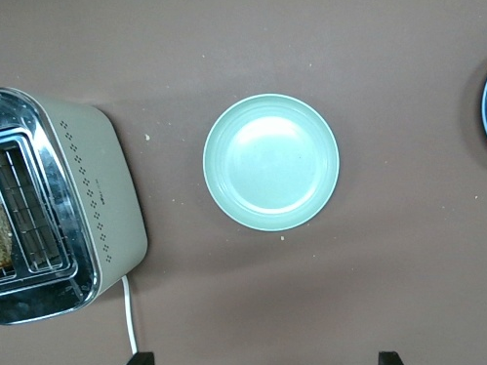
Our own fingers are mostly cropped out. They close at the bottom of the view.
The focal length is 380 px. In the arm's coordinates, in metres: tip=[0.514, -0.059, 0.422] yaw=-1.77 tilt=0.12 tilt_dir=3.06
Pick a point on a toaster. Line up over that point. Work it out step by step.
Toaster: pixel (51, 163)
Going straight down, the gripper lands at: (281, 200)
Error right in the image ≈ -0.234 m
Error up in the image ≈ 0.075 m
Image right, in the arm's axes = (cos(yaw), sin(yaw)) = (cos(-1.77), sin(-1.77)) = (-0.198, -0.980)
Image up, in the arm's axes = (-sin(yaw), cos(yaw)) = (0.980, -0.198)
Move = error right × image right + error up × image up = -0.234 × (-0.198, -0.980) + 0.075 × (0.980, -0.198) = (0.120, 0.214) m
Target = tip + move = (0.514, -0.059) + (0.120, 0.214) = (0.634, 0.155) m
Length of the move = √(0.120² + 0.214²) = 0.245 m
Lined up before moving (within 0.02 m)? 0.245 ≥ 0.02, so no
